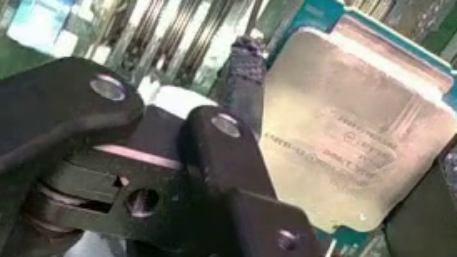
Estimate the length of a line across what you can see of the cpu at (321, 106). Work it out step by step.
Physical size ≈ 4.2 cm
Edges: (265, 71), (424, 170)
Apparent size = sqrt((424 - 265)^2 + (170 - 71)^2) = 187 px
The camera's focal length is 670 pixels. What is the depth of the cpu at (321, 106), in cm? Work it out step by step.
Depth = focal length * physical size / apparent size = 670 * 4.2 / 187 = 15.0 cm
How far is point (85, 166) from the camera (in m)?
0.099
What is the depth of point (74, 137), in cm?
9.3
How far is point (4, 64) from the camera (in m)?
0.255
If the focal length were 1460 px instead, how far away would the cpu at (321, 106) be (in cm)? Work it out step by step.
Depth = focal length * physical size / apparent size = 1460 * 4.2 / 187 = 32.8 cm
